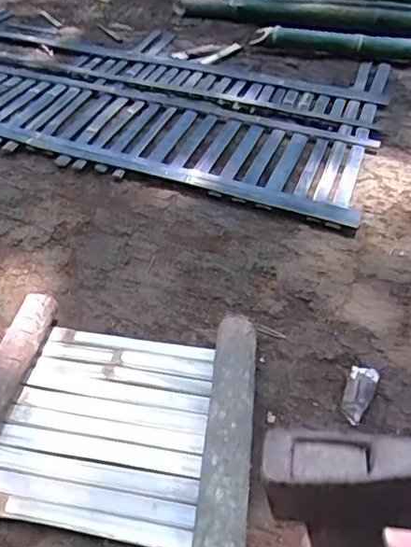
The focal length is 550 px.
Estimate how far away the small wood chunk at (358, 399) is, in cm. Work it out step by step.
Opposite edges: (367, 367), (352, 426)
Physical size ≈ 9.7 cm
Size in pixels = √((367 - 352)² + (426 - 367)²) = 61 px
Depth = focal length · physical size / size in pixels = 550 · 9.7 / 61 = 87.5 cm
